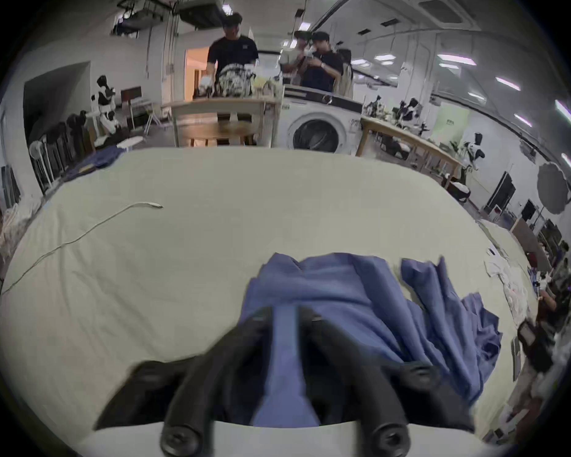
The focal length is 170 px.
Need the closer of the point at (166, 290) and the point at (287, 143) to the camera.
The point at (166, 290)
The point at (382, 296) — depth? No need to be exact.
0.20 metres
Report the depth value at the point at (324, 114). No need to be exact.
1.01 metres
Could you estimate how far the point at (397, 201) is from the camera? No need to be exact.
0.49 metres
